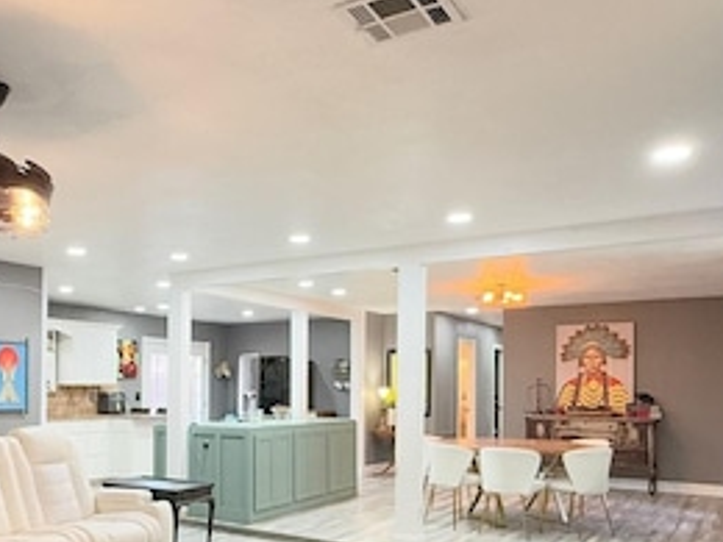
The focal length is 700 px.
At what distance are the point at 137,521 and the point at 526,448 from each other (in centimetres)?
387

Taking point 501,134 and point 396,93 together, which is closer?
point 396,93

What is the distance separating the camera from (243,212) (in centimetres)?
463

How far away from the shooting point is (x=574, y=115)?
10.6 ft

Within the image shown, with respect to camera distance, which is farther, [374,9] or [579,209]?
[579,209]

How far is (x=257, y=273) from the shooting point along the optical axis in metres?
6.50

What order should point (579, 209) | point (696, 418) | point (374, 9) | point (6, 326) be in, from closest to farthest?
point (374, 9) < point (579, 209) < point (6, 326) < point (696, 418)

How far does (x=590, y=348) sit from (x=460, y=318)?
2149 millimetres

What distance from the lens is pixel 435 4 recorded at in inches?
89.1

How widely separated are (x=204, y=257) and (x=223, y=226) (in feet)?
4.24

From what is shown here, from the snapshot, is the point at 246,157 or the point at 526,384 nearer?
the point at 246,157

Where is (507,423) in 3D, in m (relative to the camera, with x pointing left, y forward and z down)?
(-1.89, 9.96, 2.20)

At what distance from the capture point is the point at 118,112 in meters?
2.90

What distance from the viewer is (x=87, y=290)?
8.03 meters

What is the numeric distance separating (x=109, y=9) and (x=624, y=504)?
25.8 feet

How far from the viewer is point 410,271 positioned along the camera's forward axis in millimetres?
5901

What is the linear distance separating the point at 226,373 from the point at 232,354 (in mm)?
368

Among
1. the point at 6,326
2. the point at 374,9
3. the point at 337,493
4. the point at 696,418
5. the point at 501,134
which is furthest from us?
the point at 696,418

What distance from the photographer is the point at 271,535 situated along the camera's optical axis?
5918 mm

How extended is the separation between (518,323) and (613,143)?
6685mm

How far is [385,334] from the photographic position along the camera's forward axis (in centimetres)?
1100

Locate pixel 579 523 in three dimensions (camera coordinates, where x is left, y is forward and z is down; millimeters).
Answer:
(-1985, 6821, 2458)

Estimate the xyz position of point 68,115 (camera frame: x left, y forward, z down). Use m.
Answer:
(1.26, 2.88, -0.64)
